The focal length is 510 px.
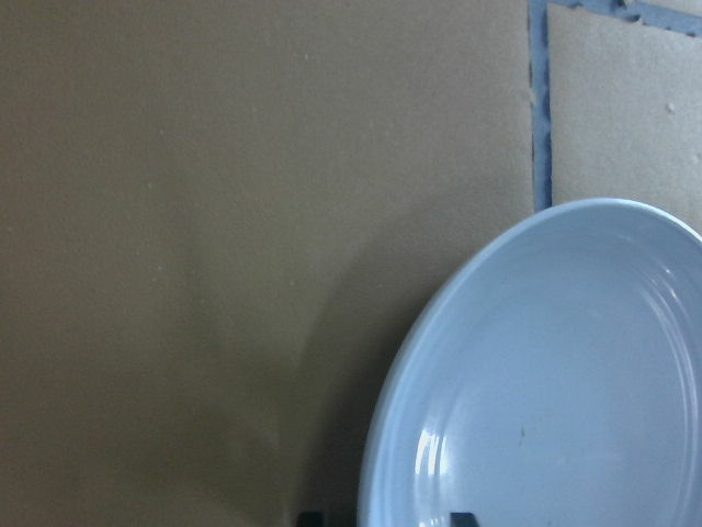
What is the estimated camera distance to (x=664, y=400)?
0.225 metres

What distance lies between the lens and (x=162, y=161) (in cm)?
14.5

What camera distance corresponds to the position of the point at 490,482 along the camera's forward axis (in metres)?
0.186

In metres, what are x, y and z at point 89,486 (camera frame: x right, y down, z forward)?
(-0.071, 0.059, 0.137)

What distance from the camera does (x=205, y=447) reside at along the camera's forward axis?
0.491 feet

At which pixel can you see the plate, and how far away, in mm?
(550, 385), 199 mm

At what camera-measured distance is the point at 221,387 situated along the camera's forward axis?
15.2 cm

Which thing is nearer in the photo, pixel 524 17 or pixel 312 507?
pixel 312 507

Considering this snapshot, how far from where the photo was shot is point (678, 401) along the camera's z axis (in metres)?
0.229

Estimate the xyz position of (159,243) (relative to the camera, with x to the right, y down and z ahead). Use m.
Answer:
(-0.054, -0.007, 0.145)

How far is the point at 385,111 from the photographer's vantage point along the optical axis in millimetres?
174

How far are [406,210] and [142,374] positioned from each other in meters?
0.099

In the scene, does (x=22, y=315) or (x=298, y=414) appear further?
(x=298, y=414)

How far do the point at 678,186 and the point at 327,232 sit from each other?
0.176 metres

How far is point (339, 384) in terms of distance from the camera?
6.57 inches

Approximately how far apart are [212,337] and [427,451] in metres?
0.081

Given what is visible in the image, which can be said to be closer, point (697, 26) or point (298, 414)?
point (298, 414)

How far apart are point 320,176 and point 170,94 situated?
5.0 cm
